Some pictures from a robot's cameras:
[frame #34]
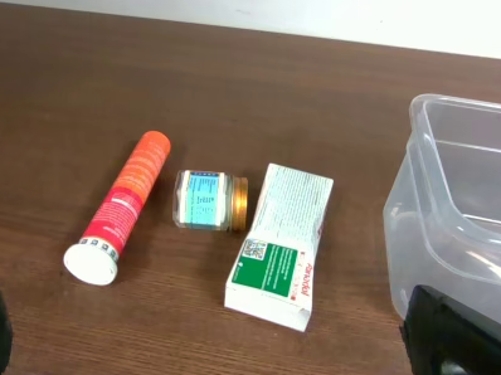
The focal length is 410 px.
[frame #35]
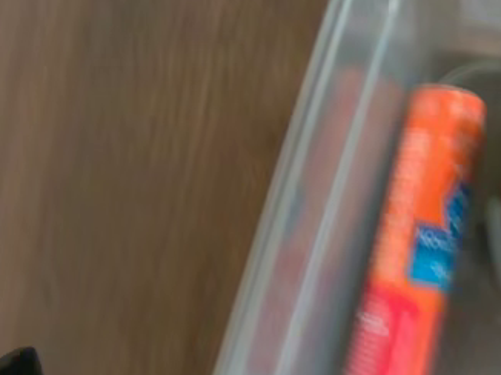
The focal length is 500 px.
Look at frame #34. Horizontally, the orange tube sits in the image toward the left.
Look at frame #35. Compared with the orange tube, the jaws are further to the left in the image.
